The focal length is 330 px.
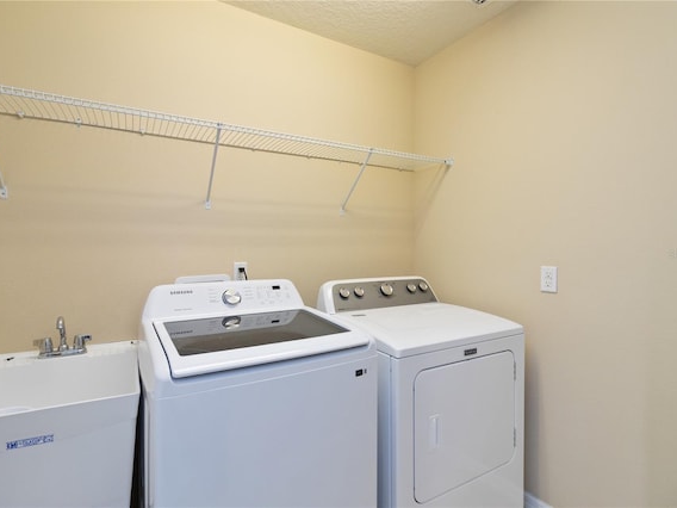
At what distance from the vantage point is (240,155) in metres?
1.79

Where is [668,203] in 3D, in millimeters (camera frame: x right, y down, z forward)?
(1211, -187, 1259)

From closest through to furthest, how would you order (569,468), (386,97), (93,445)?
1. (93,445)
2. (569,468)
3. (386,97)

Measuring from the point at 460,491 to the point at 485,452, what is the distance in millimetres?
194

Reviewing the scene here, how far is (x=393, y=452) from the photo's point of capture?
124 cm

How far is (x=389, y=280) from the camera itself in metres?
1.96

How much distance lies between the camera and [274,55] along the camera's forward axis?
187 cm

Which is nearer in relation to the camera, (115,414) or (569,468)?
(115,414)

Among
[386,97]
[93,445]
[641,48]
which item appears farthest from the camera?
[386,97]

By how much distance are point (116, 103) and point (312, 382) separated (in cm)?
151

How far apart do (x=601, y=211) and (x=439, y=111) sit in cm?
115

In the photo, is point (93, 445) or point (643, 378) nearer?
point (93, 445)

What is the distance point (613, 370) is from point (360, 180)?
1.59 metres

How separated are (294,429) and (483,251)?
1.42m

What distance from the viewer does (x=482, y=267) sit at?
1924mm

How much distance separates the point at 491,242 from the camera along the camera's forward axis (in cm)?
187

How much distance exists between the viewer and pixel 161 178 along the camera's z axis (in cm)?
160

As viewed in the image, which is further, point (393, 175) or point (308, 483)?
point (393, 175)

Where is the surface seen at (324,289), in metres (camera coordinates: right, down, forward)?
(-0.07, 0.19, 1.76)

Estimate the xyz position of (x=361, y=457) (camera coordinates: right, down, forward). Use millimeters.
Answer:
(78, 699, 1149)

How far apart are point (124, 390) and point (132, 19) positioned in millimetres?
1679

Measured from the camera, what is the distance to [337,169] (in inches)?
83.1

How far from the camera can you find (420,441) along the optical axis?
1.28 m
